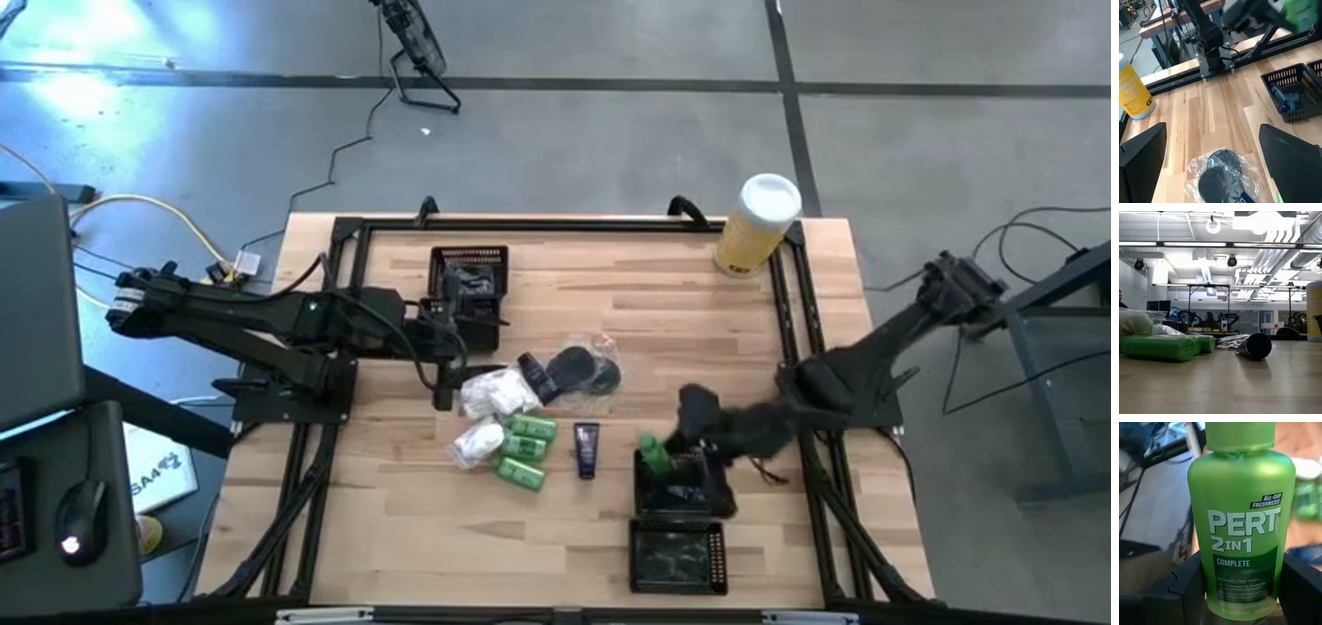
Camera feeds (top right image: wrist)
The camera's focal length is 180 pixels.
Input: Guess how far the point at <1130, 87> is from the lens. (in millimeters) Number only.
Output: 551
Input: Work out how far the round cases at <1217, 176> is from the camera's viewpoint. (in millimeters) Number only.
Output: 376
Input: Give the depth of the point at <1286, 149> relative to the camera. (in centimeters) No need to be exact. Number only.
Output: 8
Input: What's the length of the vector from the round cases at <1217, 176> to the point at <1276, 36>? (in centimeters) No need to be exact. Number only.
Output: 59
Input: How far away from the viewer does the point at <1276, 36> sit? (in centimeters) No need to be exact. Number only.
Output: 74
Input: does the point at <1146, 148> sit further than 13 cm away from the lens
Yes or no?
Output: no
